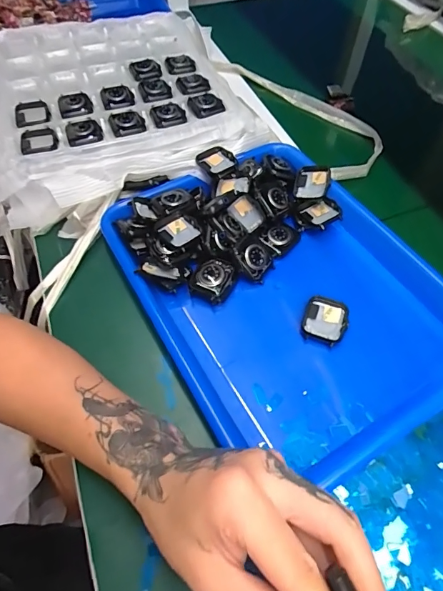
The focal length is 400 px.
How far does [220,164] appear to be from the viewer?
450 mm

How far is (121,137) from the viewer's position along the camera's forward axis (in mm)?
438

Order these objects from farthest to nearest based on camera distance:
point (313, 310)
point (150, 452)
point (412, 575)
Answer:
point (313, 310), point (412, 575), point (150, 452)

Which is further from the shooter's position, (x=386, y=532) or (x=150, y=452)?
(x=386, y=532)

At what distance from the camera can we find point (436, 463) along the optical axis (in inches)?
12.27

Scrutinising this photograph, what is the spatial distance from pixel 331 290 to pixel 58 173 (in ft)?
1.018

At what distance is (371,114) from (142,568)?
99.8 cm

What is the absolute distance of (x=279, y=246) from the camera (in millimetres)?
415

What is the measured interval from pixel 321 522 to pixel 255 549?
33mm

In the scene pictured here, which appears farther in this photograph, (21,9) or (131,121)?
(21,9)

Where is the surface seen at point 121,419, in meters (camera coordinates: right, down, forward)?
(-0.065, 0.081, 0.264)

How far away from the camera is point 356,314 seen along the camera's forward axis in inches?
15.05

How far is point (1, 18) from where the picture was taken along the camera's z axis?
661 mm

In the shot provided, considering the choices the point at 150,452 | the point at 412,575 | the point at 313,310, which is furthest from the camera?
the point at 313,310

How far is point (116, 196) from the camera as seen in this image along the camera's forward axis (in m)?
0.440

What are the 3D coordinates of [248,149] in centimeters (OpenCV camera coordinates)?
(3.2, -17.3, 46.8)

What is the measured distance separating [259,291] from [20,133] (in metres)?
0.321

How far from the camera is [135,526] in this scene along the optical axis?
0.945 ft

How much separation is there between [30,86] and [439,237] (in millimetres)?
557

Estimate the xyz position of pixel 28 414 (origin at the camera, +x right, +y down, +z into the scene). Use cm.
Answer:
(-14.0, 8.6, 29.4)

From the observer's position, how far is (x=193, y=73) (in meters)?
0.516

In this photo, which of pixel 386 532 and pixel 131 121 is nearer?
pixel 386 532

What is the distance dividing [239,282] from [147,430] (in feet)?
0.582
